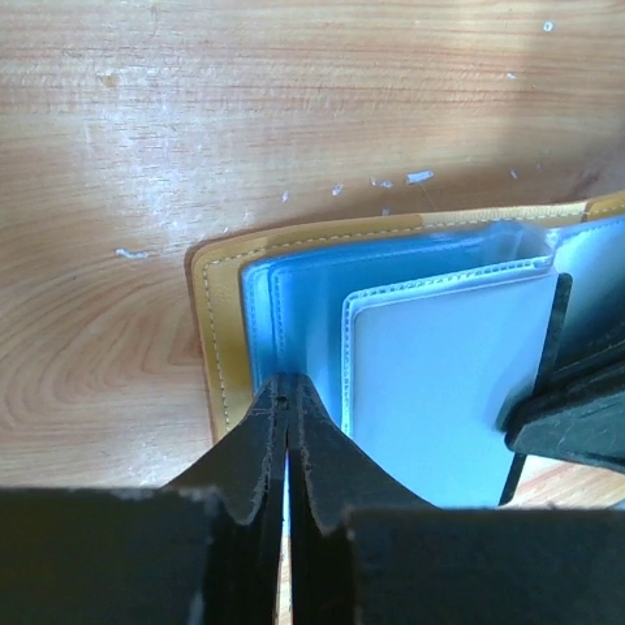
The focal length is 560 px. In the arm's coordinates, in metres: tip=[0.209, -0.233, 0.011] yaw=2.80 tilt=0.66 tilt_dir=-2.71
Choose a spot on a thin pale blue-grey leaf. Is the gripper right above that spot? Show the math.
Thin pale blue-grey leaf: pixel (439, 378)
Spot straight below the gripper: (273, 370)
Error right in the image ≈ 0.029 m
Error up in the image ≈ 0.008 m
Image right, in the arm's axes = (cos(yaw), sin(yaw)) = (cos(2.80), sin(2.80)) = (-0.942, 0.335)
Image up, in the arm's axes = (-sin(yaw), cos(yaw)) = (-0.335, -0.942)
Move = error right · image right + error up · image up = 0.029 · (-0.942, 0.335) + 0.008 · (-0.335, -0.942) = (-0.030, 0.002) m
Target = tip + move = (0.209, -0.233) + (-0.030, 0.002) = (0.179, -0.231) m
Length of the move = √((-0.030)² + 0.002²) = 0.030 m
Lined up (within 0.02 m)? 0.030 ≥ 0.02, so no
